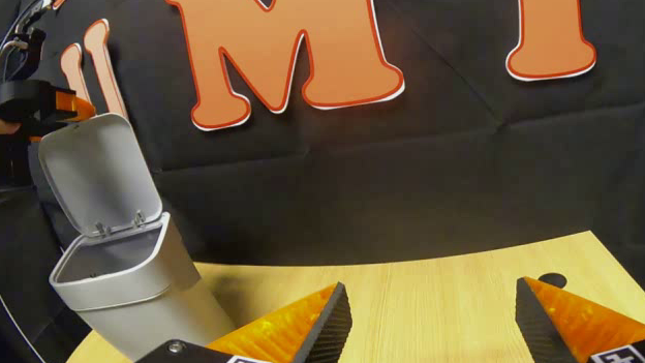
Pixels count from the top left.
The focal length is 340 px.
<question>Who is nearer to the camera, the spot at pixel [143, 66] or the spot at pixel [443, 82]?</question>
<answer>spot at pixel [443, 82]</answer>
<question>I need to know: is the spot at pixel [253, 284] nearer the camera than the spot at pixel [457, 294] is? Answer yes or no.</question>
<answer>No.</answer>
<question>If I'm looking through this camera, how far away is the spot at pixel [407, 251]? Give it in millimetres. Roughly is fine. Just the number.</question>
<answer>586</answer>
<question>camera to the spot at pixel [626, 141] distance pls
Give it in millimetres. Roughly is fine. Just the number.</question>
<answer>383</answer>
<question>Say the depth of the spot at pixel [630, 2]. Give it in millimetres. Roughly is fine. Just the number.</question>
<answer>269</answer>
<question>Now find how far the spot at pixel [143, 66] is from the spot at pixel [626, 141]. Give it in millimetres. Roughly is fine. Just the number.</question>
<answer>869</answer>
